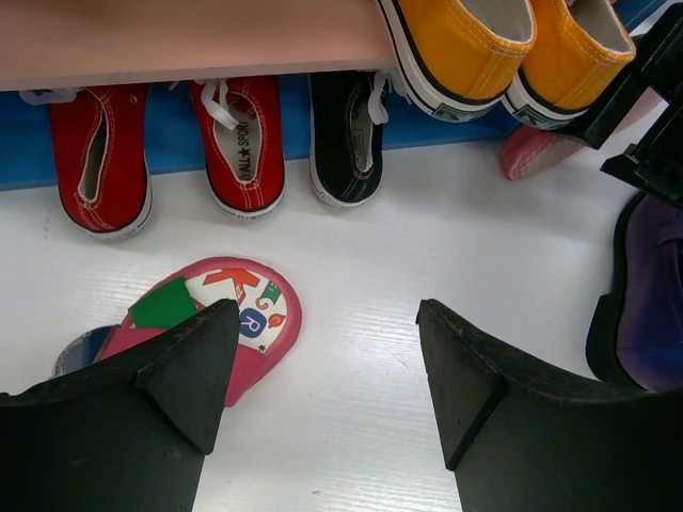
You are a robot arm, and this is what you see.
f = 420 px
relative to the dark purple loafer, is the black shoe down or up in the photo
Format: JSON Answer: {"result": "up"}
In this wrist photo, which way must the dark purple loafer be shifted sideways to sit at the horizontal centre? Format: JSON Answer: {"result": "left"}
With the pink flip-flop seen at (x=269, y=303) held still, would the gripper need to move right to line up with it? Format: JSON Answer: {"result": false}
